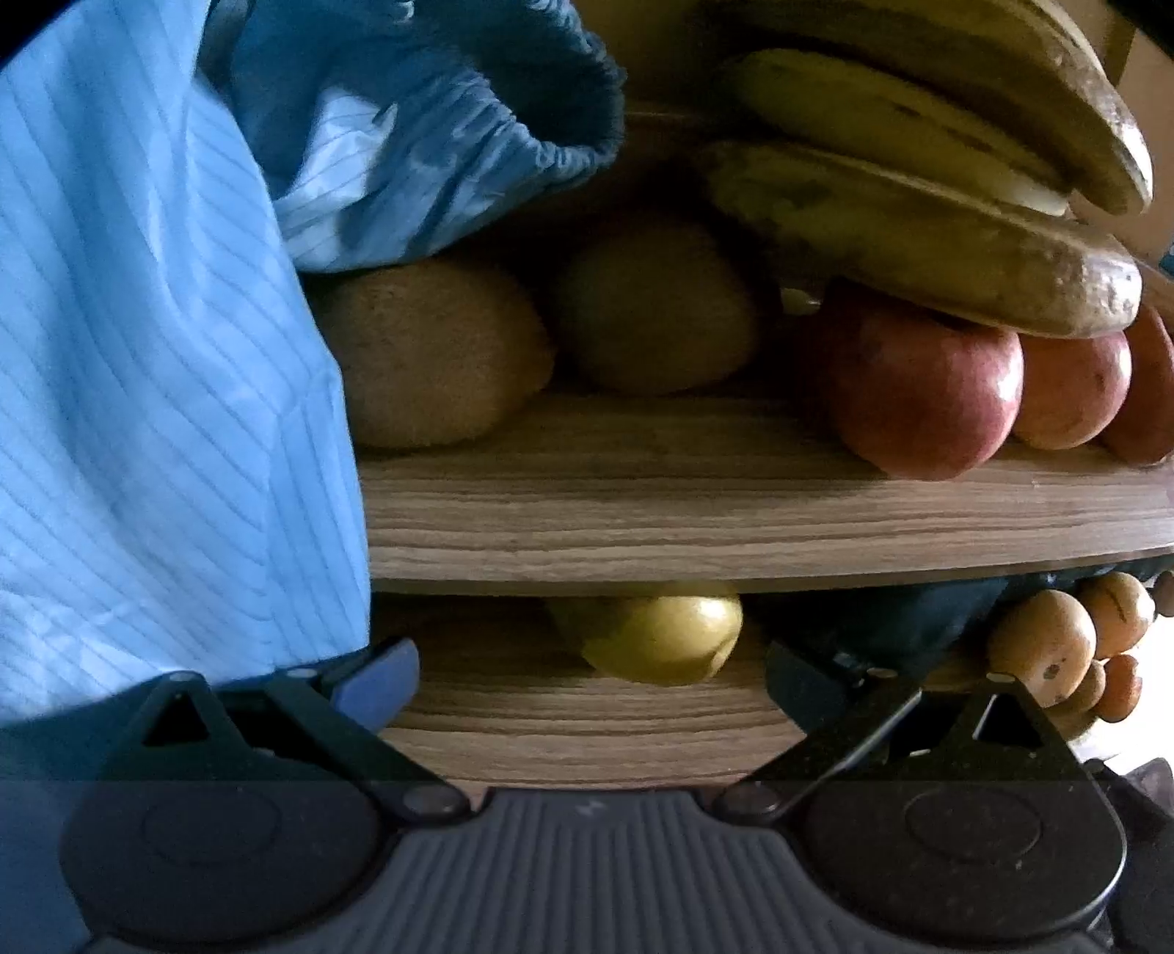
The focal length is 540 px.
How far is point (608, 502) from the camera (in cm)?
14.0
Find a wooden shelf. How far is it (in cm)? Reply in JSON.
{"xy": [734, 514], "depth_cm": 13.9}
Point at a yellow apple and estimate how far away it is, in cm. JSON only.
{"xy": [651, 636], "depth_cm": 14.5}
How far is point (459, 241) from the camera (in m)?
0.12
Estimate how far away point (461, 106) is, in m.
0.09
